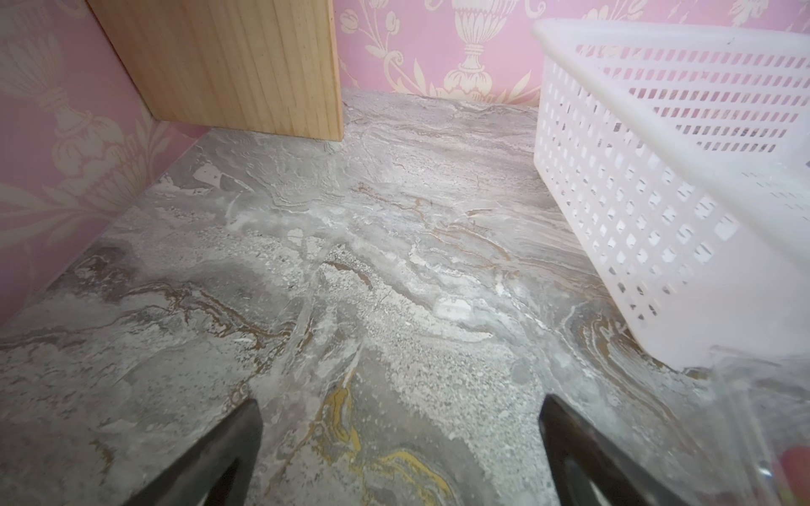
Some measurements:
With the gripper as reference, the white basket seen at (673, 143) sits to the right.
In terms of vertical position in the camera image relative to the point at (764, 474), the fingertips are further up.
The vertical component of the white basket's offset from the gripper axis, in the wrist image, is 7 centimeters up.
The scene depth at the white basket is 11 centimeters.
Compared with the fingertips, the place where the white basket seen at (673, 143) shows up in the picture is higher.
